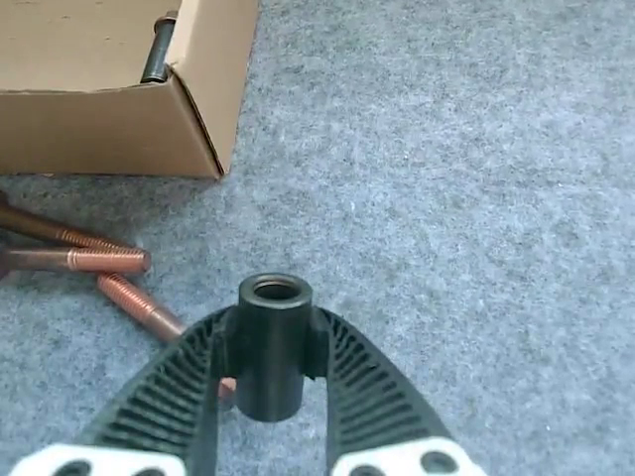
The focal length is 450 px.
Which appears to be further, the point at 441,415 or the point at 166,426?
the point at 441,415

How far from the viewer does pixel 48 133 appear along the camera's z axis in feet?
0.545

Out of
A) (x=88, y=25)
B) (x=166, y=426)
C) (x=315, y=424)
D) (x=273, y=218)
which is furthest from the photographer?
(x=88, y=25)

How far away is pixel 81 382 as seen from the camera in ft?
0.542

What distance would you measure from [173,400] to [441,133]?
0.160m

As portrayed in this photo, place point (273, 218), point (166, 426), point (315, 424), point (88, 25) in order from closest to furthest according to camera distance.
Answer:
point (166, 426) < point (315, 424) < point (273, 218) < point (88, 25)

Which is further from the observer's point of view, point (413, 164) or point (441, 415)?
point (413, 164)

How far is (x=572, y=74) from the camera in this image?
0.210 meters

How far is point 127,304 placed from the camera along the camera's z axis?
0.170m

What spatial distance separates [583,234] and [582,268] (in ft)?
0.047

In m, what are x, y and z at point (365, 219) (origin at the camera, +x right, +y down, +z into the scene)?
(0.022, -0.005, 0.186)

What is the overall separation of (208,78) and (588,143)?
0.527 feet

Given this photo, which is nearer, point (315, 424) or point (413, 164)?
point (315, 424)

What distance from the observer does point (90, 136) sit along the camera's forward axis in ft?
0.555

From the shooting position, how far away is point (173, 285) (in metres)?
0.178

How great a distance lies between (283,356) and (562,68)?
191 millimetres

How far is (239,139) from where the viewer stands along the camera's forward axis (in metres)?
0.206

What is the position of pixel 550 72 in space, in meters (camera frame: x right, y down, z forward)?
(0.110, -0.074, 0.211)

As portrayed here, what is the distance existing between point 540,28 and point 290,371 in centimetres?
20.9

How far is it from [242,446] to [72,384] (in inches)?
2.62

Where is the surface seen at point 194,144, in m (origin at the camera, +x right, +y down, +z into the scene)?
(-0.045, -0.033, 0.172)

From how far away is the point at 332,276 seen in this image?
177 millimetres

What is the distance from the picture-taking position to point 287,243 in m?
0.183
